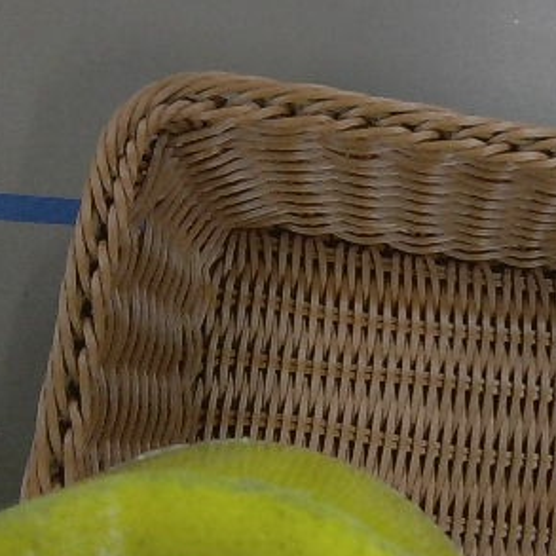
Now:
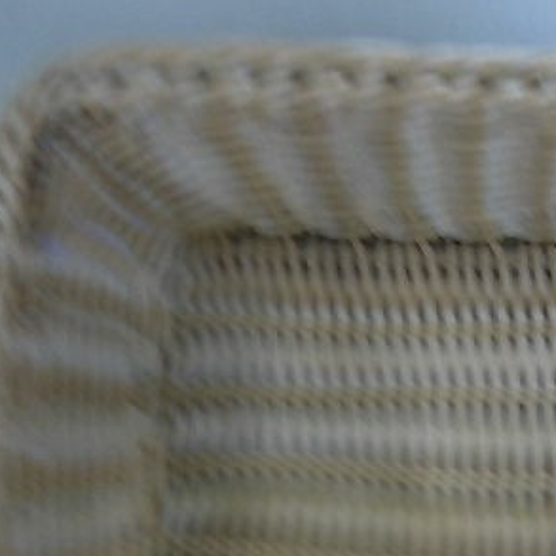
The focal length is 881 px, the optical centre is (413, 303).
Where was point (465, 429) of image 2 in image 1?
[449, 410]
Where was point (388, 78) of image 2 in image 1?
[437, 128]
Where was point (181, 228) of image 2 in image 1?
[234, 222]
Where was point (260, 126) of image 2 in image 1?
[328, 150]
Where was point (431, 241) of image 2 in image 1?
[435, 257]
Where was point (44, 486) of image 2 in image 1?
[118, 420]
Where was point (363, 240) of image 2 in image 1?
[380, 249]
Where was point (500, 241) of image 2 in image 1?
[490, 264]
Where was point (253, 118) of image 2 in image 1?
[317, 141]
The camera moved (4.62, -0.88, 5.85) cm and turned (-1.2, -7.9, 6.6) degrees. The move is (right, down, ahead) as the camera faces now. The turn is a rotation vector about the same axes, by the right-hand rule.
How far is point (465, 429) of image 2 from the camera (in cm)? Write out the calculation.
In image 1: (449, 410)
Lens distortion: small
Without the rotation = (449, 410) rotated by (1.2, 7.9, -6.6) degrees = (583, 381)
Disparity in x = 583 - 465 = 118 px
Pixels from centre = 583 - 413 = 170 px
Depth = (focal length · move right - pixels from centre · move ahead) / disparity = (881 · 4.62 - 170 · 5.85) / 118 = (4070.22 - 994.5) / 118 = 3075.72 / 118 = 26.1 cm
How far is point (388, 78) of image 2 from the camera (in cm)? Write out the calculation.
In image 1: (437, 128)
Lens distortion: small
Without the rotation = (437, 128) rotated by (1.2, 7.9, -6.6) degrees = (538, 98)
Disparity in x = 538 - 388 = 150 px
Pixels from centre = 538 - 413 = 125 px
Depth = (focal length · move right - pixels from centre · move ahead) / disparity = (881 · 4.62 - 125 · 5.85) / 150 = (4070.22 - 731.25) / 150 = 3338.97 / 150 = 22.3 cm
